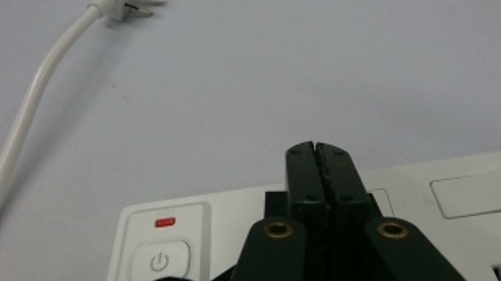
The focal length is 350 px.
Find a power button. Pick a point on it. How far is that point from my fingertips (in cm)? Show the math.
Where the fingertips would meet: pixel (312, 171), depth ≈ 11.2 cm
Power button: pixel (161, 259), depth ≈ 10.9 cm
Forward = object depth − fingertip depth = 10.9 − 11.2 = -0.3 cm
Right of the fingertips ≈ -4.7 cm
Down from the fingertips ≈ 2.7 cm
Distance = √(forward² + right² + down²) = √((-0.3)² + (-4.7)² + 2.7²) = 5.4 cm
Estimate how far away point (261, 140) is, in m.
0.17
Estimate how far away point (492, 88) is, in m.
0.17
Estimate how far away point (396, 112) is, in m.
0.17
